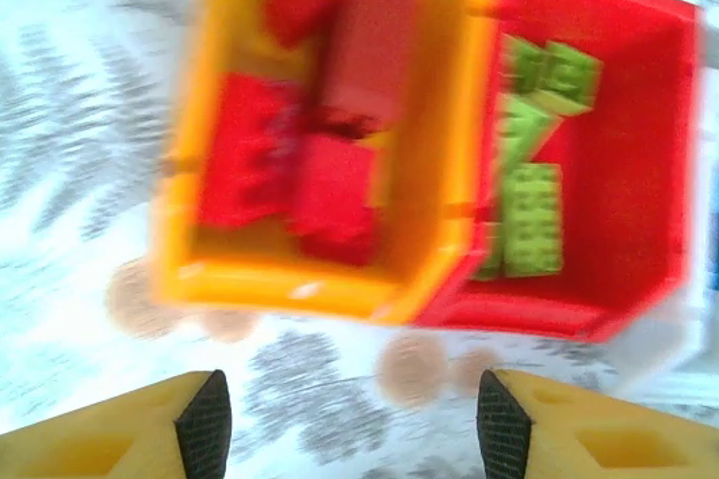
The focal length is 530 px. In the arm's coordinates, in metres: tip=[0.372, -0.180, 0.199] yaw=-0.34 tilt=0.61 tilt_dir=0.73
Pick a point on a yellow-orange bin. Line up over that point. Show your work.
Yellow-orange bin: pixel (299, 283)
Where the gripper would land: (246, 304)
Error right in the image ≈ 0.023 m
Error up in the image ≈ 0.009 m
Image right, in the arm's axes = (cos(yaw), sin(yaw)) = (cos(-0.34), sin(-0.34)) = (0.943, -0.333)
Image up, in the arm's axes = (-sin(yaw), cos(yaw)) = (0.333, 0.943)
Move = error right × image right + error up × image up = 0.023 × (0.943, -0.333) + 0.009 × (0.333, 0.943) = (0.025, 0.001) m
New position = tip + move = (0.372, -0.180) + (0.025, 0.001) = (0.397, -0.179) m
Distance to move = √(0.025² + 0.001²) = 0.025 m
Lined up to begin with (within 0.02 m)? 0.025 ≥ 0.02, so no
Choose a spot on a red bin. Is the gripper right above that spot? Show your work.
Red bin: pixel (557, 315)
Where the gripper would land: (246, 304)
Error right in the image ≈ 0.158 m
Error up in the image ≈ -0.013 m
Image right, in the arm's axes = (cos(yaw), sin(yaw)) = (cos(-0.34), sin(-0.34)) = (0.943, -0.333)
Image up, in the arm's axes = (-sin(yaw), cos(yaw)) = (0.333, 0.943)
Move = error right × image right + error up × image up = 0.158 × (0.943, -0.333) + (-0.013) × (0.333, 0.943) = (0.145, -0.065) m
New position = tip + move = (0.372, -0.180) + (0.145, -0.065) = (0.517, -0.245) m
Distance to move = √(0.145² + (-0.065)²) = 0.159 m
Lined up (within 0.02 m)? 0.159 ≥ 0.02, so no
